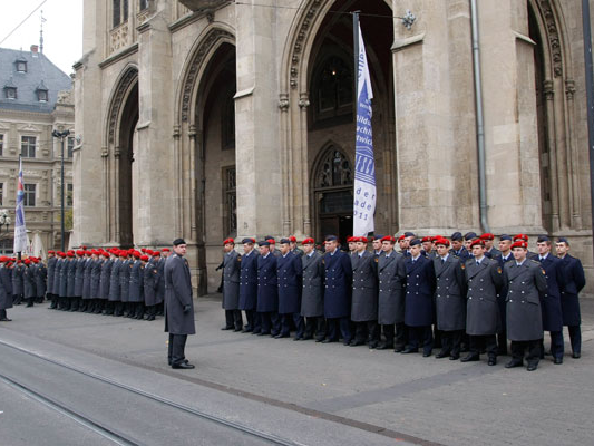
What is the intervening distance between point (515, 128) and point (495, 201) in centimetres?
158

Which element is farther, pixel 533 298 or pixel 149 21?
pixel 149 21

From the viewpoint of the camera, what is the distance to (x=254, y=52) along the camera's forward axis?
665 inches

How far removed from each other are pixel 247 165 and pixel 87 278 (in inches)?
230

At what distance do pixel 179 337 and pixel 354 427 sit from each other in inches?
151

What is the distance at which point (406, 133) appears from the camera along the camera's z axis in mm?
12834

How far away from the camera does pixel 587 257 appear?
1589cm

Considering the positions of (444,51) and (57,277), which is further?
(57,277)

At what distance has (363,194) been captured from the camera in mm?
11209

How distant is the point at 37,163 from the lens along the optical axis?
5326 centimetres

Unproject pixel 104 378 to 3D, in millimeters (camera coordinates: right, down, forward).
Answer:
(-2540, 2048, 7818)

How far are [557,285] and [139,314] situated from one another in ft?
35.3

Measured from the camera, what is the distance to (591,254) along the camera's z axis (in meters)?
15.9

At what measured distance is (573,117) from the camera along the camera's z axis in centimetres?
1664

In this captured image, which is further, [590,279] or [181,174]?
[181,174]

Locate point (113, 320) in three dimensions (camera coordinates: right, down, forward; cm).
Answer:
(-483, 256, 1559)

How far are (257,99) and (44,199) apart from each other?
140ft

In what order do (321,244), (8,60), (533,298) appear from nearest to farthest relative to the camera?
(533,298) → (321,244) → (8,60)

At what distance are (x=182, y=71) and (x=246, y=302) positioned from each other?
12.2 meters

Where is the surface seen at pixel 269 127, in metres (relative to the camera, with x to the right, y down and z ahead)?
(-0.80, -2.74, 17.16)

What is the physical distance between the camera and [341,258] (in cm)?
1087

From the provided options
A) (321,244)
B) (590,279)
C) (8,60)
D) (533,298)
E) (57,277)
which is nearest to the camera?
(533,298)

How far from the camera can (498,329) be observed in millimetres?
8595
